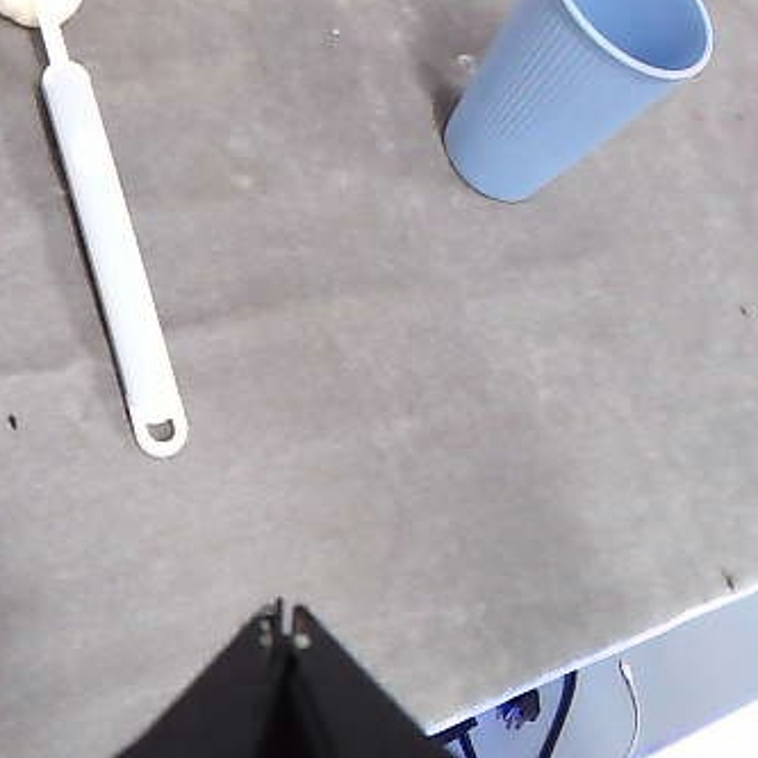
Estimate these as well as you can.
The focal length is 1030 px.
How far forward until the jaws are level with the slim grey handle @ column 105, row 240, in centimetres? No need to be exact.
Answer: Approximately 28cm
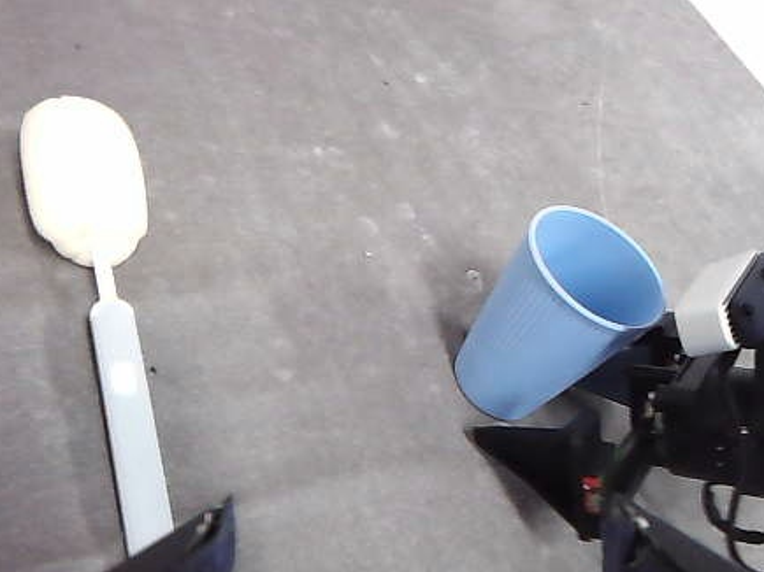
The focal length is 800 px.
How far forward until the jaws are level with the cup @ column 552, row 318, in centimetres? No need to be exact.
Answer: Approximately 26cm
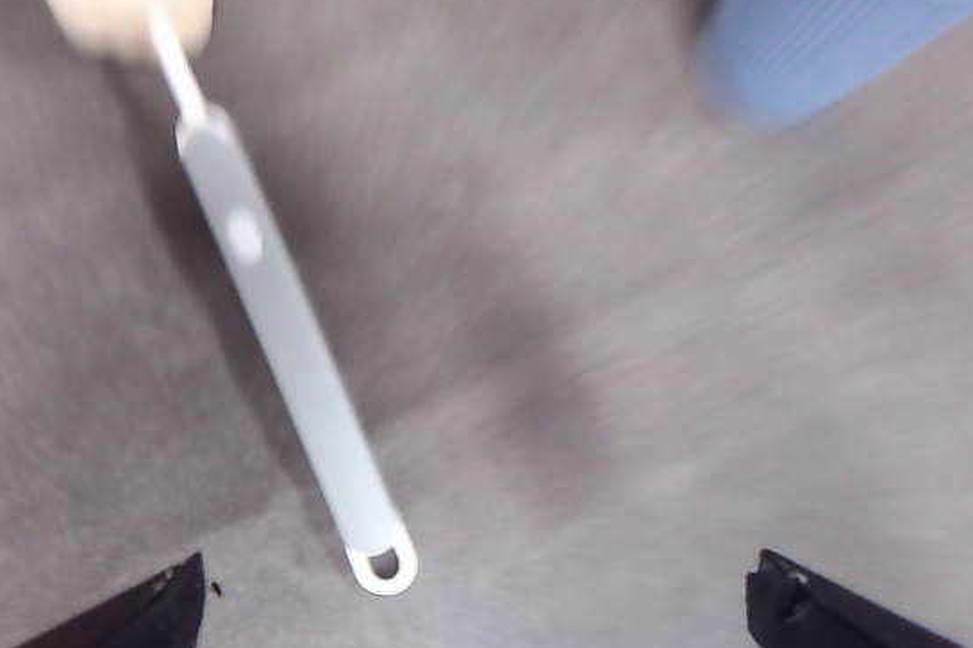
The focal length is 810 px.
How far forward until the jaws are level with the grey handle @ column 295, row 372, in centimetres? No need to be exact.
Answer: Approximately 13cm
